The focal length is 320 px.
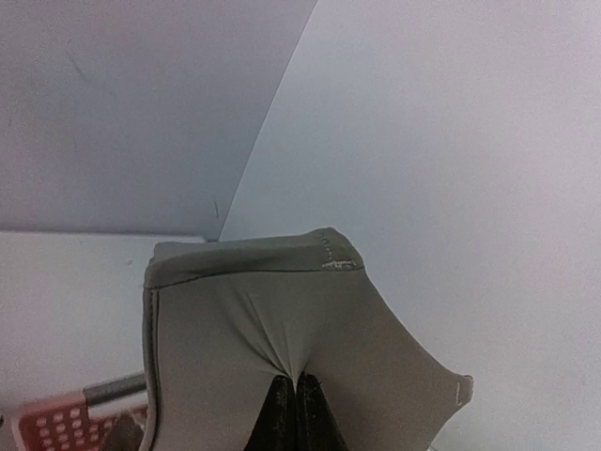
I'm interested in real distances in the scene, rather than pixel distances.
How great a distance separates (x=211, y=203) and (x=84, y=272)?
0.327 m

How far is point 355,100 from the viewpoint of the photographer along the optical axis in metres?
0.522

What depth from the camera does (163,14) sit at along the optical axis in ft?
1.354

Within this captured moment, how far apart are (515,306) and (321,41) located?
57.9 cm

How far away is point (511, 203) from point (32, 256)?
0.686 metres

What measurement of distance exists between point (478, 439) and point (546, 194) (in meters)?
0.353

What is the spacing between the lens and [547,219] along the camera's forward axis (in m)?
0.319

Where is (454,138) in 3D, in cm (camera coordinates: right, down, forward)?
(22.8, -12.5, 40.8)

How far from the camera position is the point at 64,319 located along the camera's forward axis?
0.321 m

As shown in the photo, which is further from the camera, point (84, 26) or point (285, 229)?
point (285, 229)

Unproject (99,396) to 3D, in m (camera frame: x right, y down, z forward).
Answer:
(-0.148, 0.129, 0.191)

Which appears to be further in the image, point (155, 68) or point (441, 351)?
point (155, 68)

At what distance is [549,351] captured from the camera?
0.986 ft

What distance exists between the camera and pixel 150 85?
18.44 inches

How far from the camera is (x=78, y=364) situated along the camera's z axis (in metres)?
0.280

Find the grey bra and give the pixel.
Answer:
(282, 310)

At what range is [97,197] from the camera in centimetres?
49.9
